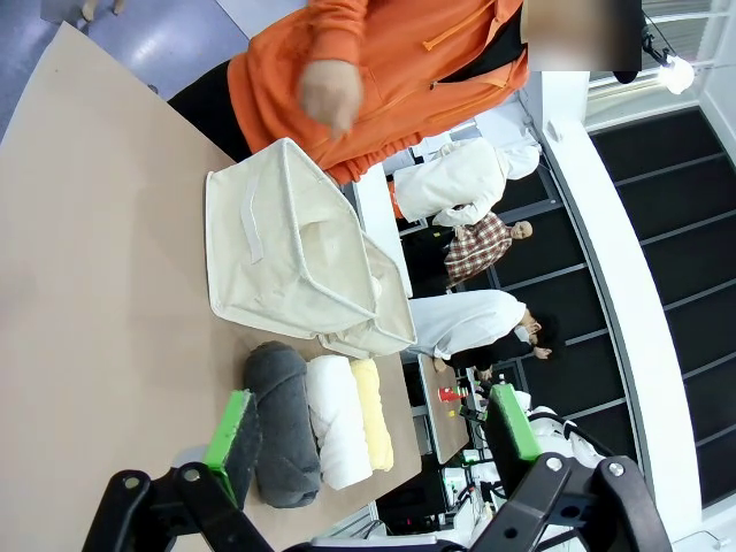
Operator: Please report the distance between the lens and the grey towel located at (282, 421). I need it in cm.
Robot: 47.3 centimetres.
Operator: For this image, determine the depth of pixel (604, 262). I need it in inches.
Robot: 149.8 inches.
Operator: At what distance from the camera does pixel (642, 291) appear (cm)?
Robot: 354.9 centimetres.
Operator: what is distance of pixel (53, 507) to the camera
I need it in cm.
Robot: 21.4 centimetres.
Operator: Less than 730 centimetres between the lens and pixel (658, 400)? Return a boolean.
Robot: True
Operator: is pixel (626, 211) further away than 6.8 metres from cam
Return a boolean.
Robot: False
